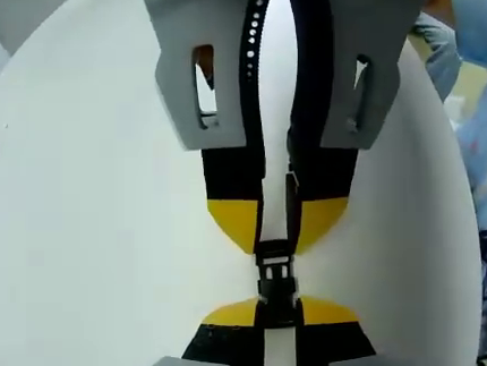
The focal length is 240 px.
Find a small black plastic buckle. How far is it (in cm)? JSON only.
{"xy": [275, 312], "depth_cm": 11.6}
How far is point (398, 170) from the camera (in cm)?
15.1
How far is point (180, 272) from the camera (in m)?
0.127
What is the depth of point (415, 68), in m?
0.195
